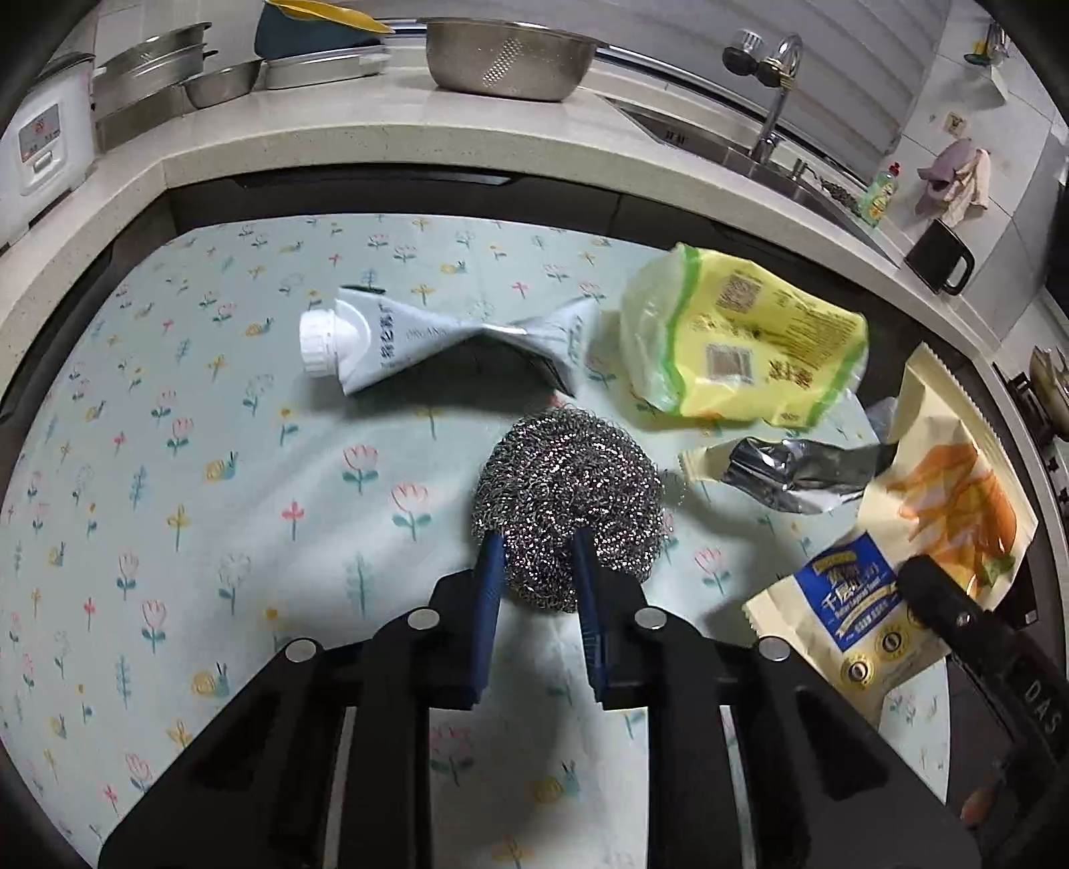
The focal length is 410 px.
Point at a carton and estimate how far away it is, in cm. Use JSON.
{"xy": [427, 341], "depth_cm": 14.6}
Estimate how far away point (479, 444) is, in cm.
18.5
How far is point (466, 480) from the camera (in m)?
0.174
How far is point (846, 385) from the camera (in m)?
0.214
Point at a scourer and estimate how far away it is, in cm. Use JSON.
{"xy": [571, 499], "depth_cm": 14.0}
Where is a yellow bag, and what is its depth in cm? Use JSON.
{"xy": [741, 341], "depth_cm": 20.5}
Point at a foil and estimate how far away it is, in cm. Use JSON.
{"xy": [795, 468], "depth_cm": 12.9}
